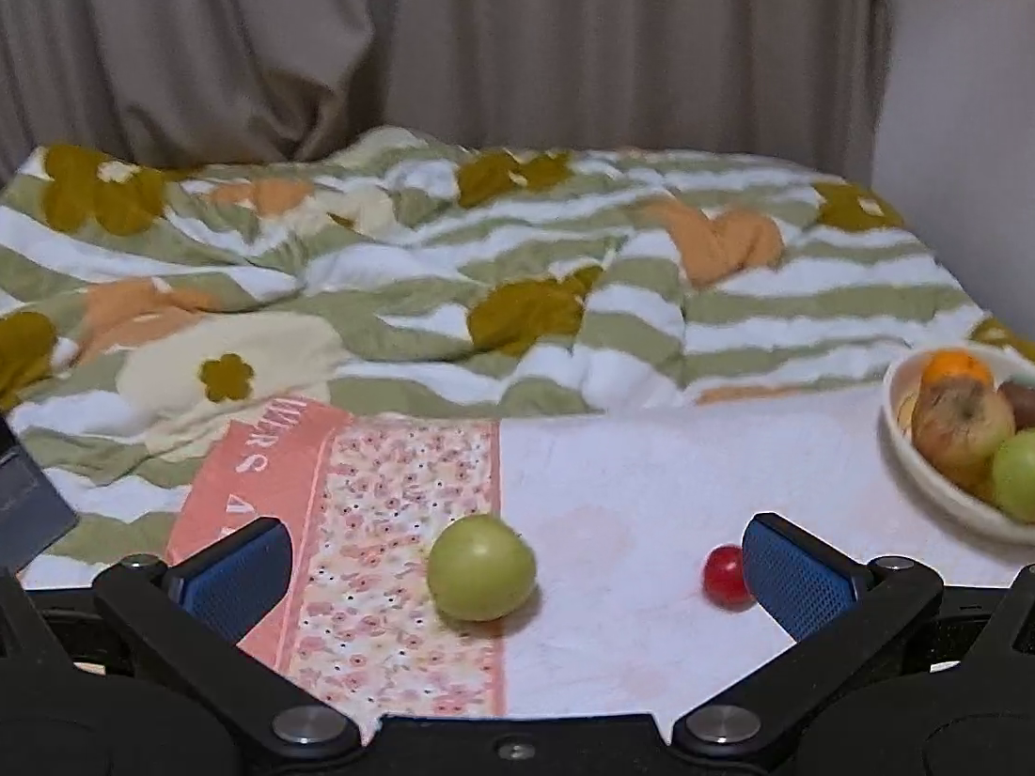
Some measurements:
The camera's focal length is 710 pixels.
Estimate the real-world distance between the striped floral quilt at pixel <469, 273> and the small red fruit at pixel <725, 574>. A rough figure will do. ~0.71 m.
How far from the white bowl at pixel <948, 503> is the loose green apple at pixel <480, 568>? A rough figure will do. ~0.28 m.
Let's figure out how wide the loose green apple at pixel <480, 568> is. A rough figure will do. ~0.05 m.
Which is farther from the spot the photo was taken from, the striped floral quilt at pixel <469, 273> or the pink-and-white tablecloth at pixel <612, 479>? The striped floral quilt.
